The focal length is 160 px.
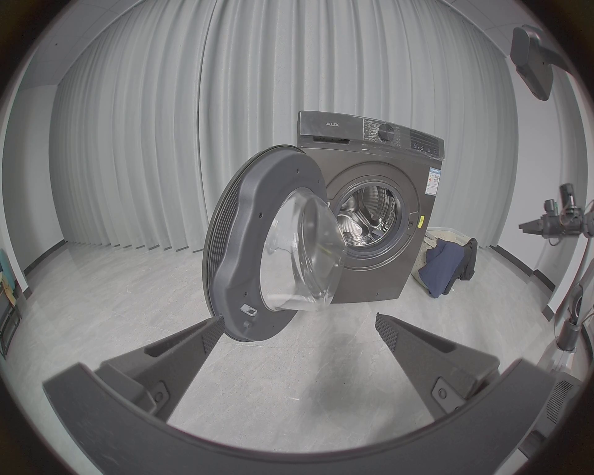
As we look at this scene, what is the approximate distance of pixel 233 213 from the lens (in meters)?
0.209

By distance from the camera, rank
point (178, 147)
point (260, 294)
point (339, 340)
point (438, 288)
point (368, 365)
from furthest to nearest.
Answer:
1. point (178, 147)
2. point (438, 288)
3. point (339, 340)
4. point (368, 365)
5. point (260, 294)

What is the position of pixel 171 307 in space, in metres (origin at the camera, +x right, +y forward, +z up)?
(-0.676, 0.693, -0.382)

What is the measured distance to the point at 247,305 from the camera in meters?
0.237

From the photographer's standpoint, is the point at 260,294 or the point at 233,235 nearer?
the point at 233,235

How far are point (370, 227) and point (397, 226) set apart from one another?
23.7 centimetres

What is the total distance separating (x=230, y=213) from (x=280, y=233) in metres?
0.088

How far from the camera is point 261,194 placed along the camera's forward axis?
218 mm

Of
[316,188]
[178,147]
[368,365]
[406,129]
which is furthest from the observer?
[178,147]

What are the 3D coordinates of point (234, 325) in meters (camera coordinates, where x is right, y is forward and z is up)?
(-0.097, 0.222, -0.137)

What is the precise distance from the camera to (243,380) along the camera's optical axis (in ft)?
1.456

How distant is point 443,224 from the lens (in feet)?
3.747

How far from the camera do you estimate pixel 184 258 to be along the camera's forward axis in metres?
1.122

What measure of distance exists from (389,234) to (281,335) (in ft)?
2.162

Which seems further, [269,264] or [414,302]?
[414,302]

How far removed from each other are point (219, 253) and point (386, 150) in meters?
0.589

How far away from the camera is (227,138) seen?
0.860 m

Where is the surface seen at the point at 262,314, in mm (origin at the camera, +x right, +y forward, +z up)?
(-65, 285, -148)

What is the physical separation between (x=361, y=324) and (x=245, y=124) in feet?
4.373

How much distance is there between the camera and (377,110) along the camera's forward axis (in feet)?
2.626

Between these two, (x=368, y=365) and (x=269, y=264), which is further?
(x=368, y=365)

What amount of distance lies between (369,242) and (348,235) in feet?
0.503

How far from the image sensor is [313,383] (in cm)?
44.6
